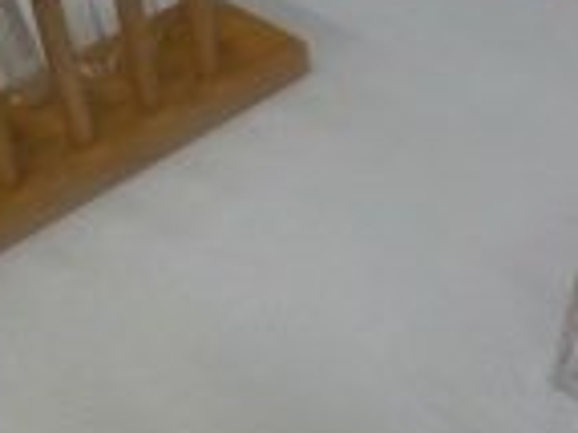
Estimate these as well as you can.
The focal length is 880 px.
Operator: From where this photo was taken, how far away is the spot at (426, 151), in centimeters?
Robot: I'd estimate 33.6 centimeters.
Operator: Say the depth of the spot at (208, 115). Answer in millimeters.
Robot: Depth: 346 millimeters.
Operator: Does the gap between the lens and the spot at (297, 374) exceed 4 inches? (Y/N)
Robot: Y
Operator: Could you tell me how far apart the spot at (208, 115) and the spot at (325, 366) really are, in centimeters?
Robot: That's roughly 12.7 centimeters.
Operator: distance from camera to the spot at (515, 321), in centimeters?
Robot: I'd estimate 27.0 centimeters.
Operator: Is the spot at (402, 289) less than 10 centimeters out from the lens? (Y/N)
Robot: N
